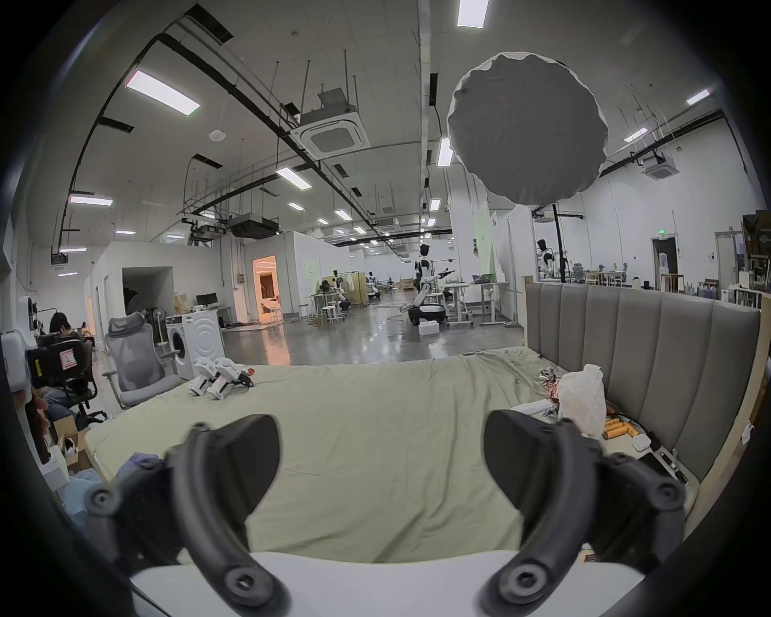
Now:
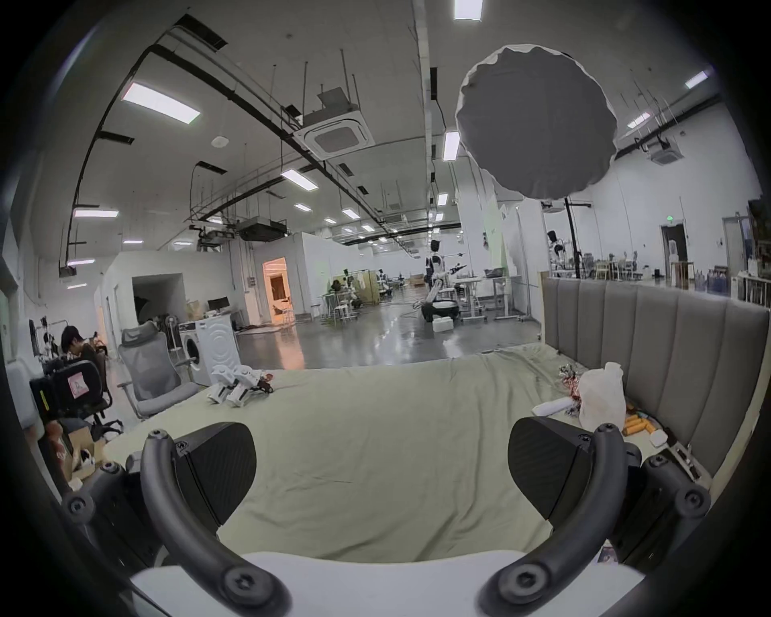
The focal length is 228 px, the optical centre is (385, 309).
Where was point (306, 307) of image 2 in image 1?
[294, 306]
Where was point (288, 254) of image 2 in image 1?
[279, 253]
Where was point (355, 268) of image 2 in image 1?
[345, 270]
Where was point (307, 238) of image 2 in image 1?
[299, 237]
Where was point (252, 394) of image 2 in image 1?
[232, 388]
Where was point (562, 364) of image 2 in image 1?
[543, 367]
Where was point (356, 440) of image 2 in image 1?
[330, 434]
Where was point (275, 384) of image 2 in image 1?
[256, 379]
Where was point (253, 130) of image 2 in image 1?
[251, 126]
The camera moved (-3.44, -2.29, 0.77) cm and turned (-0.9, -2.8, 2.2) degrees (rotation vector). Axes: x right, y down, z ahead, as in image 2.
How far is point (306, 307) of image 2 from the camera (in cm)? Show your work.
In image 1: (294, 306)
Lens distortion: small
Corrected for the turn = (294, 306) rotated by (0.9, 2.8, -2.2) degrees = (307, 306)
Parallax in x = 307 − 306 = 1 px, too small to triangulate
Depth ≈ 716.9 cm
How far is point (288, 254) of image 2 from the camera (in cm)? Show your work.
In image 1: (279, 253)
Lens distortion: too large to triangulate
Depth ≈ 713.3 cm
